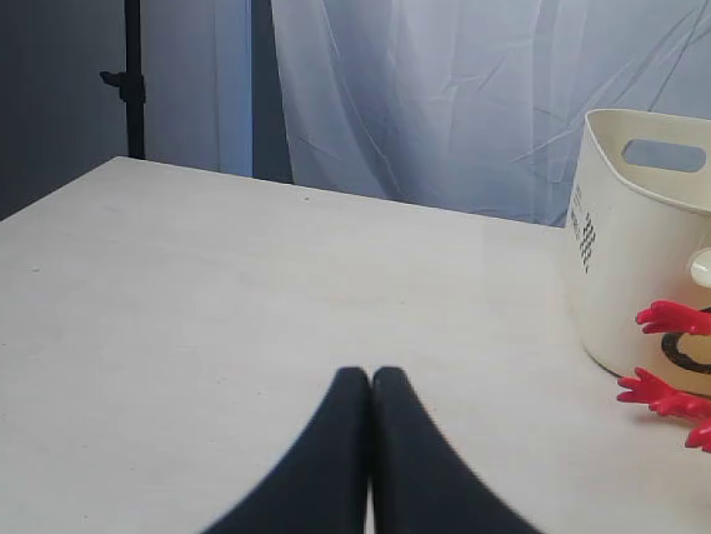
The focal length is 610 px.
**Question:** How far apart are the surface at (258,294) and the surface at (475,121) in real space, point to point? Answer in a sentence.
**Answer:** Measured point to point, the surface at (258,294) and the surface at (475,121) are 43.9 centimetres apart.

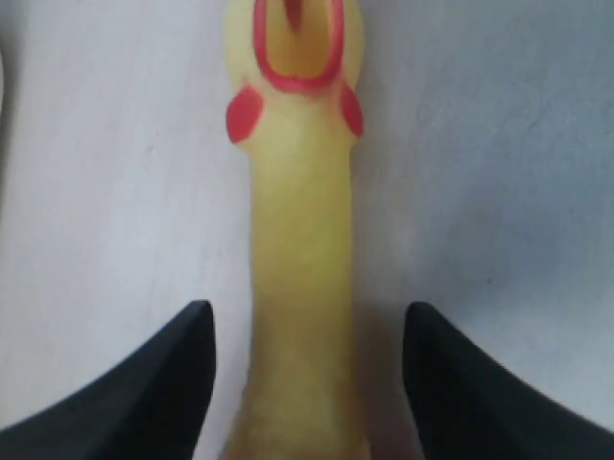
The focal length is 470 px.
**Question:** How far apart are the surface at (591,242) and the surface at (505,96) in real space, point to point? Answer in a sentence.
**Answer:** Measured point to point, the surface at (591,242) and the surface at (505,96) are 4.6 centimetres apart.

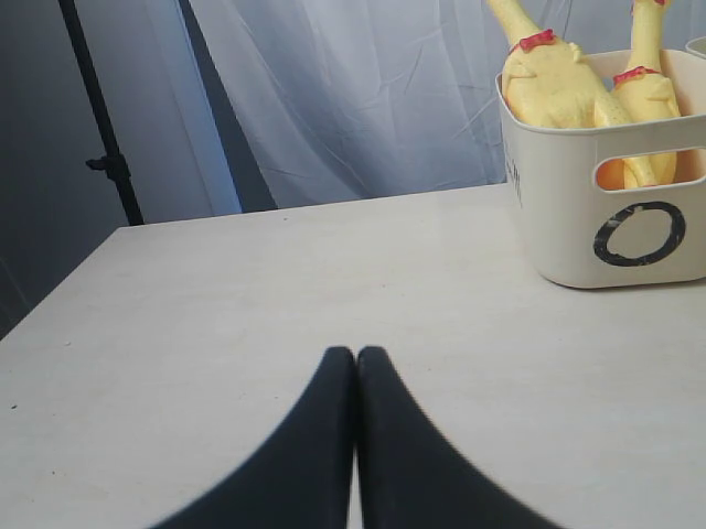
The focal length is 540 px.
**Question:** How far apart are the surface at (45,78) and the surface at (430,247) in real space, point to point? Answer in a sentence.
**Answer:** Measured point to point, the surface at (45,78) and the surface at (430,247) are 85.4 centimetres apart.

